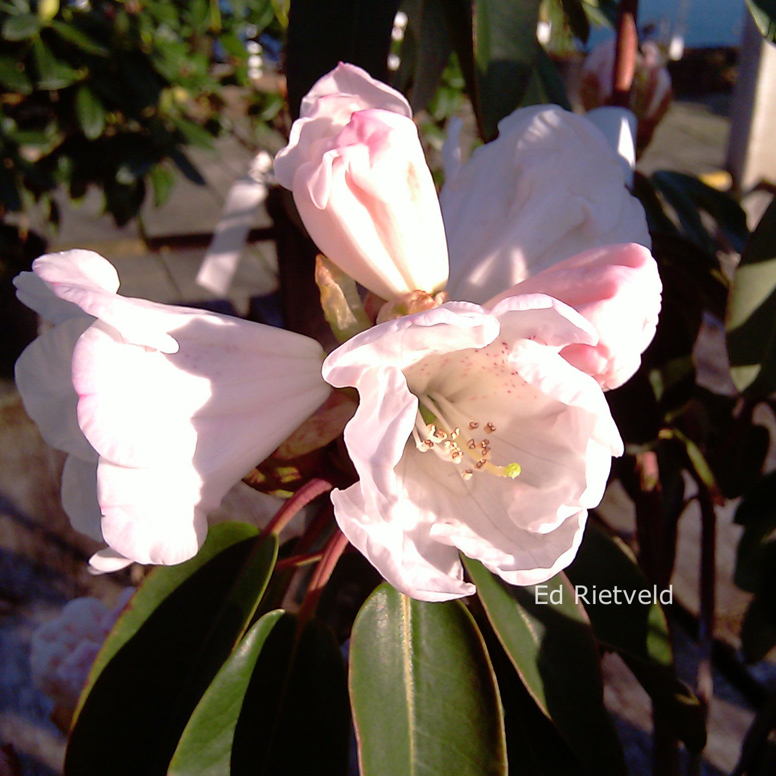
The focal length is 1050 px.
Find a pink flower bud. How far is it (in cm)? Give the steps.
Position in the image: (365, 187)
Edge pixels: (324, 78), (409, 290)
Size in pixels = sqrt((409 - 324)**2 + (290 - 78)**2) = 228 px
True size ~ 5.2 cm
Distance from the camera = focal length * true size / size in pixels = 1050 * 5.2 / 228 = 23.9 cm
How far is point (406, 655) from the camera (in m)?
0.271
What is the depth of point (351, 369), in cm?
21.7
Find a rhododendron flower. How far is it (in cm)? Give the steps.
Position in the image: (153, 406)
Edge pixels: (18, 279), (238, 481)
Size in pixels = sqrt((238 - 18)**2 + (481 - 279)**2) = 299 px
True size ~ 6.5 cm
Distance from the camera = focal length * true size / size in pixels = 1050 * 6.5 / 299 = 22.8 cm
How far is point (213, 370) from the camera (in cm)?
23.3
